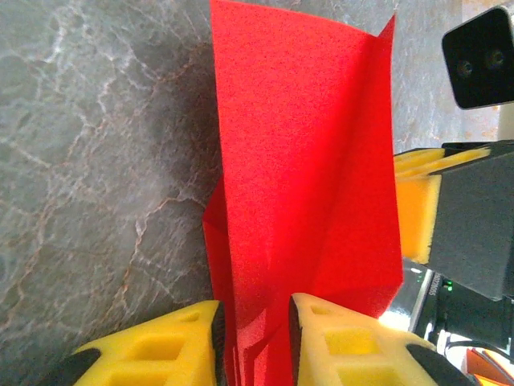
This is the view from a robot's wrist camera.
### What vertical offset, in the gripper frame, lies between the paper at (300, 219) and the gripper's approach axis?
That's 0.7 inches up, gripper frame.

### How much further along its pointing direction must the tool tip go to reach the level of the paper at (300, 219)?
Estimated 1.0 inches.

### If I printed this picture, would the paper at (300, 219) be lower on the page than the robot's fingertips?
No.

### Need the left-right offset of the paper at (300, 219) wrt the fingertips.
0.6 inches right.

